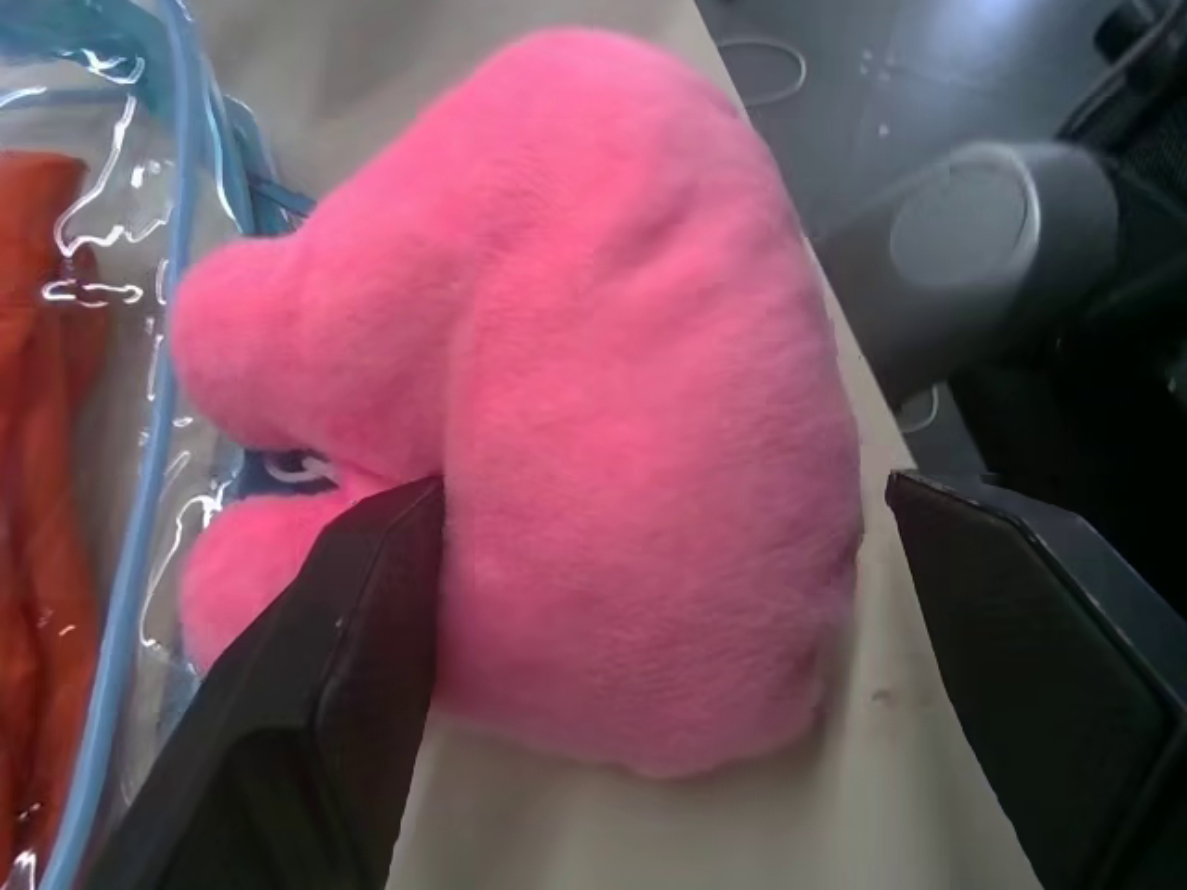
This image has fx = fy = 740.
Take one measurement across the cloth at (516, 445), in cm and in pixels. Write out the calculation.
Actual size ≈ 9.1 cm
Edge pixels: (503, 52), (527, 741)
Size in pixels = √((527 - 503)² + (741 - 52)²) = 689 px
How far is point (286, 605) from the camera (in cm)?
6.5
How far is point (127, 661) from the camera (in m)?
0.099
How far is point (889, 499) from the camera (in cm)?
9.6
